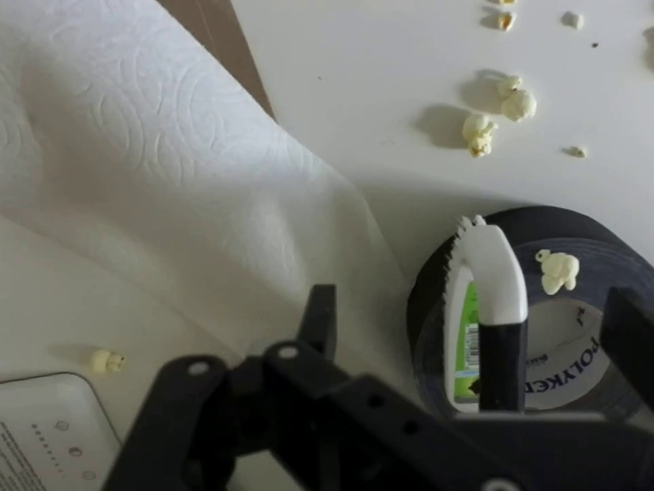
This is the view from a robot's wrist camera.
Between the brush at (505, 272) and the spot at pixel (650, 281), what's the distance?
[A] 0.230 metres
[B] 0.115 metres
[B]
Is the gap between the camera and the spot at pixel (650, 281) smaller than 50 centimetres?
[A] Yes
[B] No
[A]
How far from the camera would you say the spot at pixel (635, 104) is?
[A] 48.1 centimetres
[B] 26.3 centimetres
[B]
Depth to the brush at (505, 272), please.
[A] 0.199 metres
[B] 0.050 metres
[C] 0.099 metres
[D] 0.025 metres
[A]
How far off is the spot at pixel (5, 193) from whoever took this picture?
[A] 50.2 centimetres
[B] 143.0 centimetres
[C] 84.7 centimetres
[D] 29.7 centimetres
[D]
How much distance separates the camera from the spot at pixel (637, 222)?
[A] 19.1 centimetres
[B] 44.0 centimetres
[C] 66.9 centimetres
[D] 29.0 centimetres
[D]
